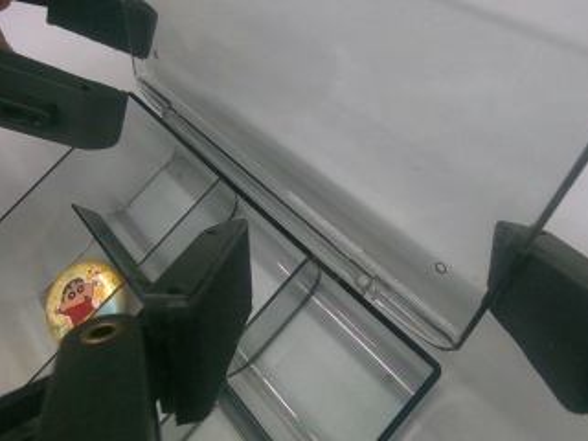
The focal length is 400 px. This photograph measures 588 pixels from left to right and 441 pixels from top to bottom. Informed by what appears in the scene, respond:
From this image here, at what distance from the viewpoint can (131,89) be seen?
27.1 cm

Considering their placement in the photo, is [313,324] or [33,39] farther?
[33,39]

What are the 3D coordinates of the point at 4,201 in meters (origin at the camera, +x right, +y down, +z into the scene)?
(-0.184, -0.012, 0.271)

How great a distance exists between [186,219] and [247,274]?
0.101 m

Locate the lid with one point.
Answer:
(399, 118)

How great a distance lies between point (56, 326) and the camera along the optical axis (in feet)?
0.664

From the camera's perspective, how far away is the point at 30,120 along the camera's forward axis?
0.135 m

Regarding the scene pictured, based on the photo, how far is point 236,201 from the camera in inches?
7.58

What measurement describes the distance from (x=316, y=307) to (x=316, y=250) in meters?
0.047

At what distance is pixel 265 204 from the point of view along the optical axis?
14.4 cm

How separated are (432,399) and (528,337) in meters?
0.073

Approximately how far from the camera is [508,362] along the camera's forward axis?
13.7 centimetres

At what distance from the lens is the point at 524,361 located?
13.5 centimetres

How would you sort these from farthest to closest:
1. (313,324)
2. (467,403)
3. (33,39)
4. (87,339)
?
(33,39), (313,324), (467,403), (87,339)

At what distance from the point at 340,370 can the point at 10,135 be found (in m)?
0.285

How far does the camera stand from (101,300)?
0.647 ft

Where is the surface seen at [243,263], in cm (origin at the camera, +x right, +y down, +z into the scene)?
(-1.1, 1.0, 9.2)

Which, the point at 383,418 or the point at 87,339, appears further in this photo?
the point at 383,418
